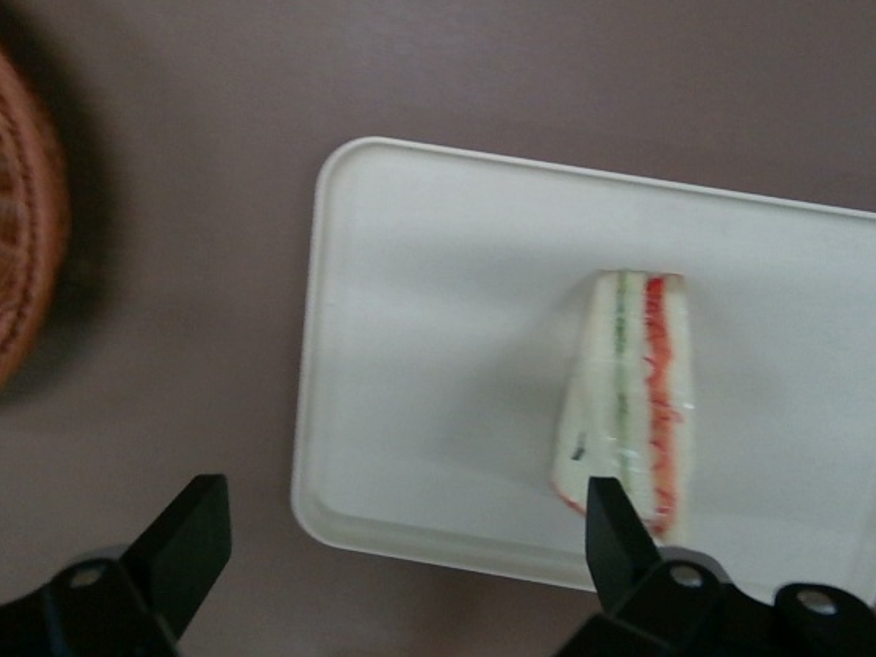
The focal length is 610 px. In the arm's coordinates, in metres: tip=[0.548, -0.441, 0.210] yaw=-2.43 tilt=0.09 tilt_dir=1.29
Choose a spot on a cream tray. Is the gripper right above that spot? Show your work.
Cream tray: pixel (424, 360)
Spot straight below the gripper: (461, 303)
Gap right in the picture ≈ -0.023 m
Gap up in the picture ≈ -0.037 m
Picture right, in the arm's axes = (cos(yaw), sin(yaw)) = (cos(-2.43), sin(-2.43)) = (-0.757, -0.653)
Picture up, in the arm's axes = (-sin(yaw), cos(yaw)) = (0.653, -0.757)
Move = gap right * picture right + gap up * picture up = -0.023 * (-0.757, -0.653) + (-0.037) * (0.653, -0.757) = (-0.007, 0.043) m
Goal = tip + move = (0.548, -0.441) + (-0.007, 0.043) = (0.541, -0.398) m
Length of the move = sqrt((-0.007)^2 + 0.043^2) = 0.044 m
Lined up (within 0.02 m)? 0.044 >= 0.02, so no
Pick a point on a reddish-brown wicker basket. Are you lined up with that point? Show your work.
Reddish-brown wicker basket: pixel (0, 219)
Spot straight below the gripper: (461, 303)
Gap right in the picture ≈ -0.271 m
Gap up in the picture ≈ 0.054 m
Picture right, in the arm's axes = (cos(yaw), sin(yaw)) = (cos(-2.43), sin(-2.43)) = (-0.757, -0.653)
Picture up, in the arm's axes = (-sin(yaw), cos(yaw)) = (0.653, -0.757)
Move = gap right * picture right + gap up * picture up = -0.271 * (-0.757, -0.653) + 0.054 * (0.653, -0.757) = (0.240, 0.136) m
Goal = tip + move = (0.548, -0.441) + (0.240, 0.136) = (0.788, -0.305) m
Length of the move = sqrt(0.240^2 + 0.136^2) = 0.276 m
Lined up (within 0.02 m)? 0.276 >= 0.02, so no
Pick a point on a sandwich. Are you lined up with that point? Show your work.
Sandwich: pixel (634, 399)
Spot straight below the gripper: (461, 303)
Gap right in the picture ≈ 0.092 m
Gap up in the picture ≈ -0.037 m
Picture right, in the arm's axes = (cos(yaw), sin(yaw)) = (cos(-2.43), sin(-2.43)) = (-0.757, -0.653)
Picture up, in the arm's axes = (-sin(yaw), cos(yaw)) = (0.653, -0.757)
Move = gap right * picture right + gap up * picture up = 0.092 * (-0.757, -0.653) + (-0.037) * (0.653, -0.757) = (-0.094, -0.032) m
Goal = tip + move = (0.548, -0.441) + (-0.094, -0.032) = (0.454, -0.473) m
Length of the move = sqrt((-0.094)^2 + (-0.032)^2) = 0.099 m
Lined up (within 0.02 m)? 0.099 >= 0.02, so no
